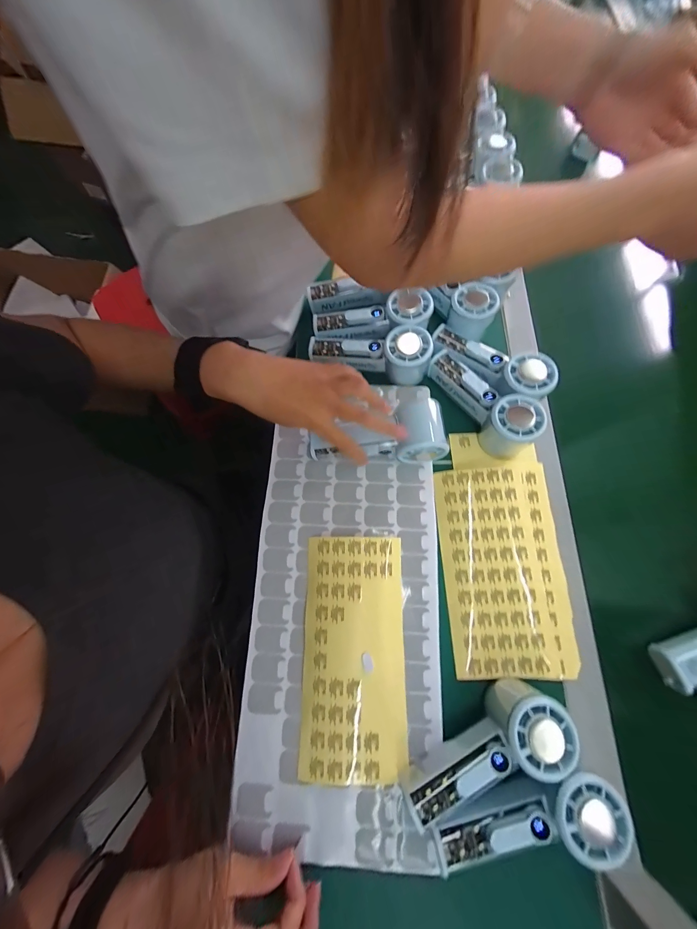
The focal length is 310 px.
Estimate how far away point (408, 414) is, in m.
0.333
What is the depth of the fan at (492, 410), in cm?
38.2
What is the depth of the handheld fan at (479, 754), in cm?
27.4
